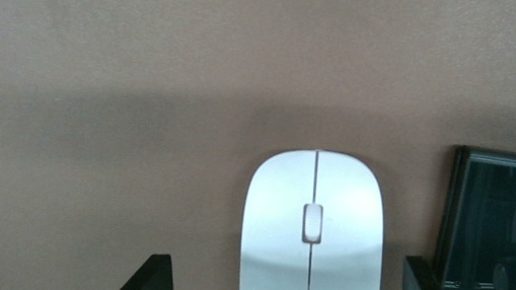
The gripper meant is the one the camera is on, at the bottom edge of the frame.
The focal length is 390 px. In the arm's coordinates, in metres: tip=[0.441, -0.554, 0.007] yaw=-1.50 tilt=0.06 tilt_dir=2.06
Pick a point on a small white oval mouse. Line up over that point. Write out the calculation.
Small white oval mouse: pixel (311, 259)
Spot straight below the gripper: (287, 278)
Offset right in the image ~ 0.010 m
Offset up in the image ~ 0.013 m
Image right, in the arm's axes = (cos(yaw), sin(yaw)) = (cos(-1.50), sin(-1.50)) = (0.071, -0.997)
Image up, in the arm's axes = (-sin(yaw), cos(yaw)) = (0.997, 0.071)
Move = offset right * image right + offset up * image up = 0.010 * (0.071, -0.997) + 0.013 * (0.997, 0.071) = (0.014, -0.009) m
New position = tip + move = (0.441, -0.554) + (0.014, -0.009) = (0.455, -0.563) m
Distance to move = sqrt(0.014**2 + (-0.009)**2) = 0.017 m
Already lined up (within 0.02 m)? 0.017 < 0.02, so yes
